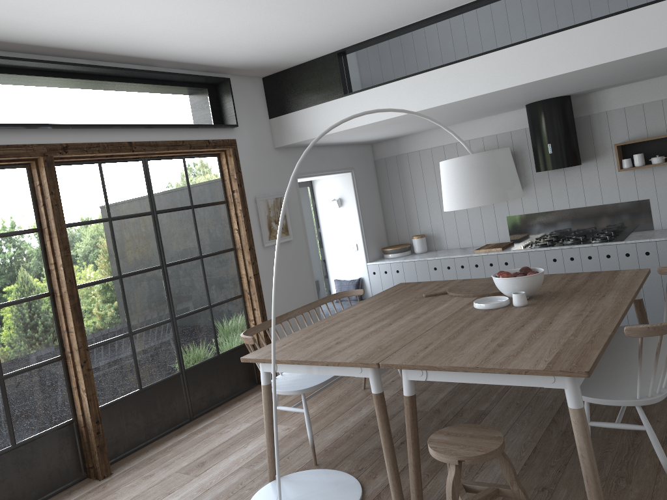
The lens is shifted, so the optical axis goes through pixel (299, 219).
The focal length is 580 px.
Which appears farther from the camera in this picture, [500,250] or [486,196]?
[500,250]

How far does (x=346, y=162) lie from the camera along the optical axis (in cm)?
664

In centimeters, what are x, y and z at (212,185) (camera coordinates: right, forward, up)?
(-78, 512, 30)

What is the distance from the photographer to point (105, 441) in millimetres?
4022

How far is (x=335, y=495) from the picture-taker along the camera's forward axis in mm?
3059

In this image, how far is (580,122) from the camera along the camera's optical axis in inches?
224

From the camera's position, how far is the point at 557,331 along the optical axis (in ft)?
9.20

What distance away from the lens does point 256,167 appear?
5397 millimetres

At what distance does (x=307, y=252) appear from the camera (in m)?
5.85

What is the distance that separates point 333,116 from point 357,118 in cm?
26

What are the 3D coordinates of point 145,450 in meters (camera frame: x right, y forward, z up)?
(-1.12, 4.18, -1.68)

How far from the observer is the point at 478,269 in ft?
19.4

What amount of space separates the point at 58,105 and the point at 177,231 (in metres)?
1.33

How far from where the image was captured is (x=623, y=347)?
326 centimetres

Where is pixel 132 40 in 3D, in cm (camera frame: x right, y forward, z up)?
(-113, 385, 120)

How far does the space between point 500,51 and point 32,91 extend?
3.32m

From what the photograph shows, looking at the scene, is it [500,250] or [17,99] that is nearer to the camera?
[17,99]

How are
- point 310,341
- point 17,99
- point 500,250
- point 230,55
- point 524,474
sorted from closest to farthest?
point 524,474 < point 310,341 < point 17,99 < point 230,55 < point 500,250

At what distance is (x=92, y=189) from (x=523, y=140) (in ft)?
14.2

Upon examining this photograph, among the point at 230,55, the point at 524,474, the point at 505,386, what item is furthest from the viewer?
the point at 230,55

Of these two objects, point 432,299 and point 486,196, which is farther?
point 432,299

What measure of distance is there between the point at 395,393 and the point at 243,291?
5.40 feet

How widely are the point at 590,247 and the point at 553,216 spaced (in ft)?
2.46
